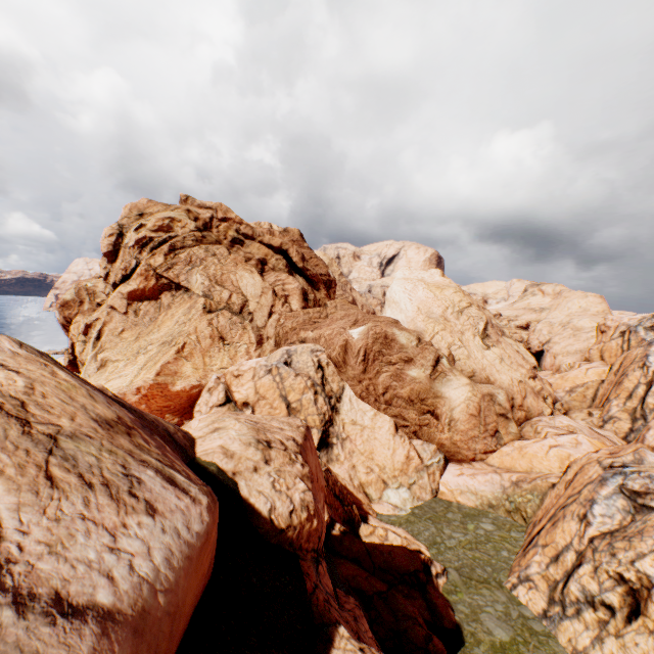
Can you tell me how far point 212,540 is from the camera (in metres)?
4.04

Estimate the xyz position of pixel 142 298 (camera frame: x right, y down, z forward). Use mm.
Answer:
(-20183, -3075, 35781)

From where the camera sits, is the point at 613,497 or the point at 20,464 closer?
the point at 20,464

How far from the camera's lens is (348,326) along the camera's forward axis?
3200 cm

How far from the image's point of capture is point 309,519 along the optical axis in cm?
696

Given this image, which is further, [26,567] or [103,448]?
[103,448]

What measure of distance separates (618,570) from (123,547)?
1783 centimetres

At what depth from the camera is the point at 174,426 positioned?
27.3ft

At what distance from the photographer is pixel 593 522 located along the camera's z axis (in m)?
14.9

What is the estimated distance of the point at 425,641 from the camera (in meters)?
12.7

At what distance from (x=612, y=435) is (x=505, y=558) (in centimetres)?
2115

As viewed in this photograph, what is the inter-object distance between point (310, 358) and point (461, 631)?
67.2ft

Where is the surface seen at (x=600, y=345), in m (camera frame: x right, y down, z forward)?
(43.36, 3.00, 51.88)

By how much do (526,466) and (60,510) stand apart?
3102 cm

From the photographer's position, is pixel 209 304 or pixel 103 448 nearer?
pixel 103 448

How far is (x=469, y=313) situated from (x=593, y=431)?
51.8 ft

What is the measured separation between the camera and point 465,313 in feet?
120

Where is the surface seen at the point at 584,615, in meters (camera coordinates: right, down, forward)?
(10.36, 11.64, 13.19)

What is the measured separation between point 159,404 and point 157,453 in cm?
3086

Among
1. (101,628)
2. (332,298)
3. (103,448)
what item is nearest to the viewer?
(101,628)

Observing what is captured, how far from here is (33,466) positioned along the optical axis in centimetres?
323

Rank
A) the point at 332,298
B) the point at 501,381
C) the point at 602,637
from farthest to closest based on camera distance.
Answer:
1. the point at 332,298
2. the point at 501,381
3. the point at 602,637

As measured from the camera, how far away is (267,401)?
28.4 metres
